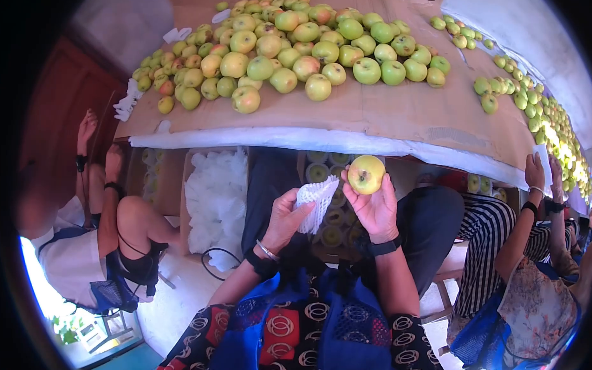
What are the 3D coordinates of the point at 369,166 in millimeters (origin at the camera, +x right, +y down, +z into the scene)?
(113, -29, 284)

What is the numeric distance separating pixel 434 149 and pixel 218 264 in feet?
2.143

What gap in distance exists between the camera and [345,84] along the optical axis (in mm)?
416

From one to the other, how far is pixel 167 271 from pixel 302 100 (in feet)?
3.538

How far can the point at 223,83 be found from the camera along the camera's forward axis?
414mm

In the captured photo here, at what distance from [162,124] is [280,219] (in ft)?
1.627

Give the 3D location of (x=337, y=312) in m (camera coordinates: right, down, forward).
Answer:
(0.051, 0.167, 0.211)

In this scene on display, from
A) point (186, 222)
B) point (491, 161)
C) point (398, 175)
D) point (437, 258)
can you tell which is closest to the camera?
point (437, 258)

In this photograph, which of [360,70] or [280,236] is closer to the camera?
[280,236]

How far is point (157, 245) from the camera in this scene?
22.65 inches

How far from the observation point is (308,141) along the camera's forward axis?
41.0 cm

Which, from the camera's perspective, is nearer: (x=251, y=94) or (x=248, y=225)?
(x=251, y=94)

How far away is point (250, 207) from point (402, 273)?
0.372 metres

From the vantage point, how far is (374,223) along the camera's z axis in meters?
0.320

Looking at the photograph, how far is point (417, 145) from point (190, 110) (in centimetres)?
58.2

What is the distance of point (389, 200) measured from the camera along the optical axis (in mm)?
290

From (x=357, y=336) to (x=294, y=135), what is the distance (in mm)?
392

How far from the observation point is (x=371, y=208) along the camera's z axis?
0.330 m

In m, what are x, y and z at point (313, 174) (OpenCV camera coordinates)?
(0.062, -0.039, 0.696)

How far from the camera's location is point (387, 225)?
30.1cm

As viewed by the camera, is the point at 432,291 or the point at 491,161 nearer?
the point at 491,161

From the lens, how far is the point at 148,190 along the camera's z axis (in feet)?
2.450

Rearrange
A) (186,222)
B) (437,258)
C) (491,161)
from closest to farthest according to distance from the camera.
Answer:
(437,258) < (491,161) < (186,222)
